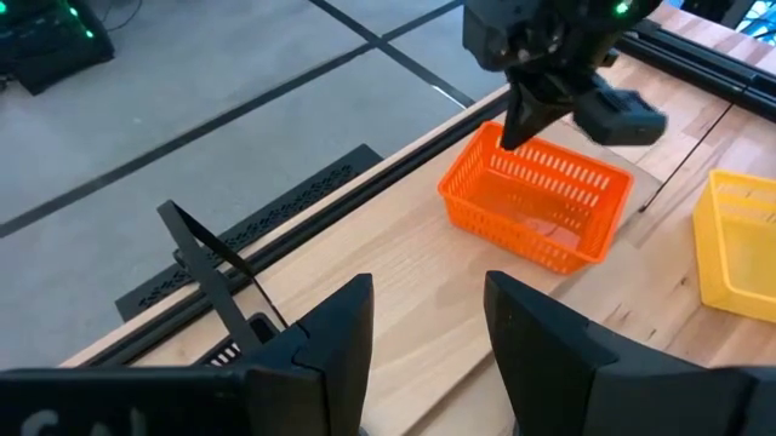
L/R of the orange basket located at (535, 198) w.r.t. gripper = right
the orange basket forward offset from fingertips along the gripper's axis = 316 mm
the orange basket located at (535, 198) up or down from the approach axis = down
